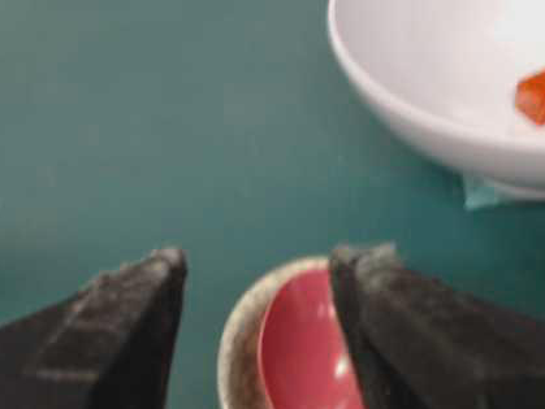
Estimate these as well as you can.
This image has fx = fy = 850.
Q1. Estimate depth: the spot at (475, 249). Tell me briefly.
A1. Close to 29.9 centimeters.

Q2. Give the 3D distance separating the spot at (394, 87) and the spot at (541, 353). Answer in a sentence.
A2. I'd say 22.1 centimeters.

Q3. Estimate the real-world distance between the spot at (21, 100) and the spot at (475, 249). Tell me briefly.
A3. Estimated: 22.4 centimeters.

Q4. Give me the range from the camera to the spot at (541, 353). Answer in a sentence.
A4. It's roughly 9.6 centimeters from the lens.

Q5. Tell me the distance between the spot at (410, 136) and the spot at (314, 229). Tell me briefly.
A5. Roughly 6.2 centimeters in a straight line.

